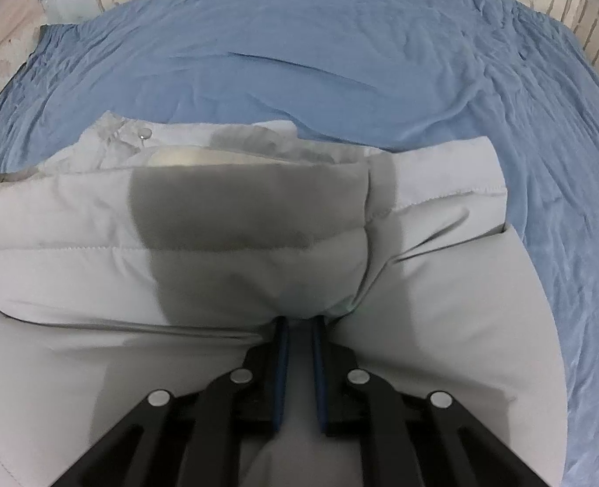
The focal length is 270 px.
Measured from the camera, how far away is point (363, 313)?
0.379ft

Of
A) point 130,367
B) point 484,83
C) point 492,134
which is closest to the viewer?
point 130,367

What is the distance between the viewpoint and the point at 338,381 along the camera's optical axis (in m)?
0.07

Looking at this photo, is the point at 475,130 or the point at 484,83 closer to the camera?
the point at 475,130

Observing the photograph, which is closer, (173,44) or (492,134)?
(492,134)

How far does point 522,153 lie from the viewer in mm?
209

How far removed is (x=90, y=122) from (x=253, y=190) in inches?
13.19

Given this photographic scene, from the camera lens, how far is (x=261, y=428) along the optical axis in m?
0.06

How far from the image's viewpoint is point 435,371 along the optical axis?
0.292 feet

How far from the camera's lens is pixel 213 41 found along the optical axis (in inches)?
12.10

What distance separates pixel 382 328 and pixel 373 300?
0.01m

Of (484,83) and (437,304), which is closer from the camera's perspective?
(437,304)

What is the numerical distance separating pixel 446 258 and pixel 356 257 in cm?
4.8

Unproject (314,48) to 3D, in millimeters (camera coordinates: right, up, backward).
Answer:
(19, 251, -281)

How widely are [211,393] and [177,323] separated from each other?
0.05m

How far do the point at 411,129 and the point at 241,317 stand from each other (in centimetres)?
21.4

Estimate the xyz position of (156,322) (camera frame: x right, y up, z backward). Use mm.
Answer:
(-66, -35, -107)

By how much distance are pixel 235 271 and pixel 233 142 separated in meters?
0.10

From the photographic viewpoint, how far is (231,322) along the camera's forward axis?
0.365 feet

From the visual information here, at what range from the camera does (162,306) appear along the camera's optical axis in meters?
0.11

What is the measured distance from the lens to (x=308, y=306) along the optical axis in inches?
4.42

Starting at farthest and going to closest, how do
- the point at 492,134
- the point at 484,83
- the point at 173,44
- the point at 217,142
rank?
the point at 173,44 → the point at 484,83 → the point at 492,134 → the point at 217,142

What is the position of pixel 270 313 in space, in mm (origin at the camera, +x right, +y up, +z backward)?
(-13, -30, -112)
